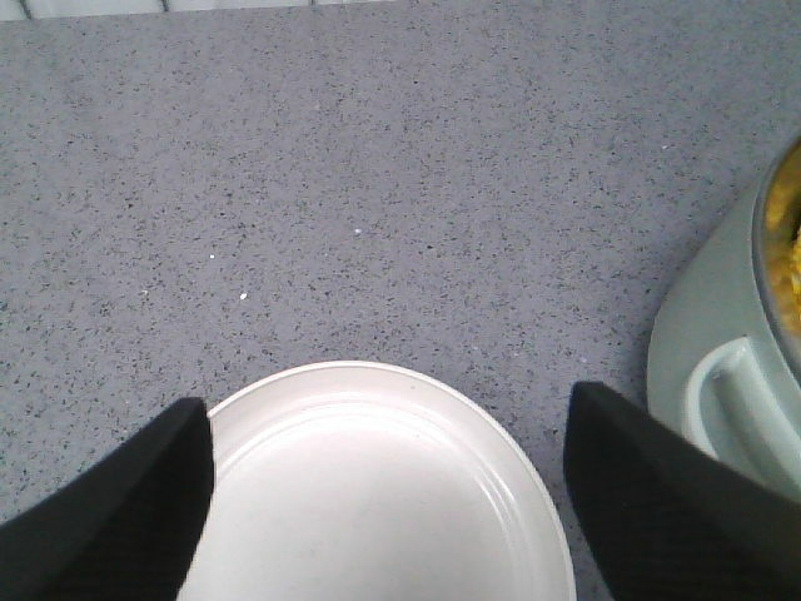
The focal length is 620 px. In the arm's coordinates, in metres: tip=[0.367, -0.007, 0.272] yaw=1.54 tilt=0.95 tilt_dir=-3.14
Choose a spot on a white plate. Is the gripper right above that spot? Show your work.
White plate: pixel (371, 487)
Spot straight below the gripper: (393, 573)
Error right in the picture ≈ -0.010 m
Error up in the picture ≈ 0.038 m
Picture right, in the arm's axes = (cos(yaw), sin(yaw)) = (cos(1.54), sin(1.54)) = (0.031, 1.000)
Picture up, in the arm's axes = (-sin(yaw), cos(yaw)) = (-1.000, 0.031)
Move = error right × picture right + error up × picture up = -0.010 × (0.031, 1.000) + 0.038 × (-1.000, 0.031) = (-0.038, -0.009) m
New position = tip + move = (0.367, -0.007) + (-0.038, -0.009) = (0.329, -0.016) m
Distance to move = √((-0.038)² + (-0.009)²) = 0.039 m
Lined up (within 0.02 m)? 0.039 ≥ 0.02, so no
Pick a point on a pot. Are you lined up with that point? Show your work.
Pot: pixel (724, 351)
Spot straight below the gripper: (393, 573)
Error right in the picture ≈ 0.116 m
Error up in the picture ≈ 0.056 m
Picture right, in the arm's axes = (cos(yaw), sin(yaw)) = (cos(1.54), sin(1.54)) = (0.031, 1.000)
Picture up, in the arm's axes = (-sin(yaw), cos(yaw)) = (-1.000, 0.031)
Move = error right × picture right + error up × picture up = 0.116 × (0.031, 1.000) + 0.056 × (-1.000, 0.031) = (-0.052, 0.118) m
New position = tip + move = (0.367, -0.007) + (-0.052, 0.118) = (0.315, 0.111) m
Distance to move = √((-0.052)² + 0.118²) = 0.129 m
Lined up (within 0.02 m)? 0.129 ≥ 0.02, so no
